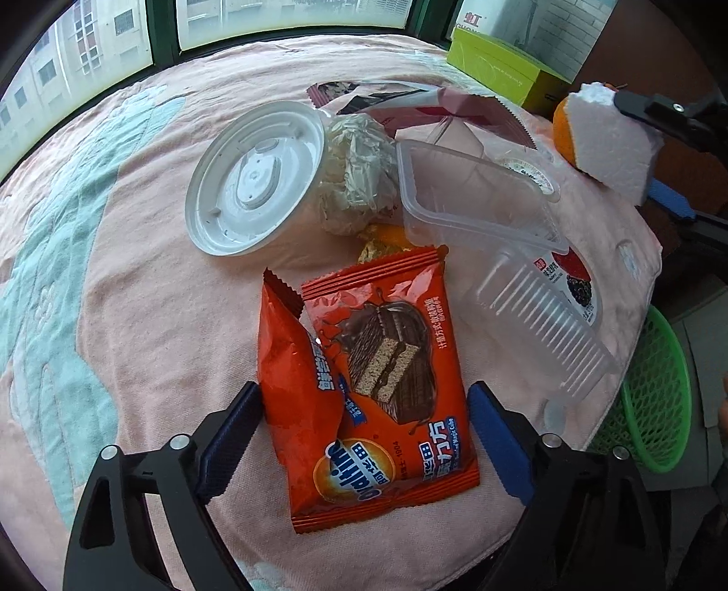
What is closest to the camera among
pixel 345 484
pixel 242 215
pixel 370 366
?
pixel 345 484

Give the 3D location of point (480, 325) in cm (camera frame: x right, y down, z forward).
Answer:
(6.3, 0.9, 14.2)

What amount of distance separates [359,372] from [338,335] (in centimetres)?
1.7

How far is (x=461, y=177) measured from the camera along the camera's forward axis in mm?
127

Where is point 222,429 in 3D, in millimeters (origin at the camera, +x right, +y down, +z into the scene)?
(-45, 38, 75)

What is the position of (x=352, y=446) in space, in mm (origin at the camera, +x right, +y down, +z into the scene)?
(-4, 50, 94)

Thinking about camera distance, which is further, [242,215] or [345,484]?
[242,215]

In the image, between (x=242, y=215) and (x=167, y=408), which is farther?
(x=242, y=215)

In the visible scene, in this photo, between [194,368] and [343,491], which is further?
[194,368]

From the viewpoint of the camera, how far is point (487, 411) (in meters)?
0.091

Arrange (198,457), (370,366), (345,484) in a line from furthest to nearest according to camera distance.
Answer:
(370,366), (345,484), (198,457)

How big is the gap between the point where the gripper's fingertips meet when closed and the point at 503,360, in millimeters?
76

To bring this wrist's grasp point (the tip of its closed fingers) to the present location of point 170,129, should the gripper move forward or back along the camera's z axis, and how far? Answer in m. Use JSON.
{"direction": "forward", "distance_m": 0.054}

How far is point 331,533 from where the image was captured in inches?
3.63

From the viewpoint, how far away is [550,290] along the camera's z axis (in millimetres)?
93

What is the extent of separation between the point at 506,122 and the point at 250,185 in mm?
139

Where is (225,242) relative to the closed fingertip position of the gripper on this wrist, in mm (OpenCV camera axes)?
(-75, -71, 6)

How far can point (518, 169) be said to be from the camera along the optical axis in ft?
0.593

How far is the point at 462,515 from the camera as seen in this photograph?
0.100 m

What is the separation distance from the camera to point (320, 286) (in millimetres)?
123

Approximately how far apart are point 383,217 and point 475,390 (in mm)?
91

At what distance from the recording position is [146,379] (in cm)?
10.5

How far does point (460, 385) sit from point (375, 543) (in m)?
0.082

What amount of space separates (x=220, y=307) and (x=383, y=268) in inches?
3.22

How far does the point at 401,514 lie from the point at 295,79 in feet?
1.322

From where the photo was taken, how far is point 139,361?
0.354 ft

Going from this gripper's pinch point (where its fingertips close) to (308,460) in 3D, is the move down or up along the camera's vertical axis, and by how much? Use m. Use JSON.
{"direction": "down", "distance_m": 0.020}
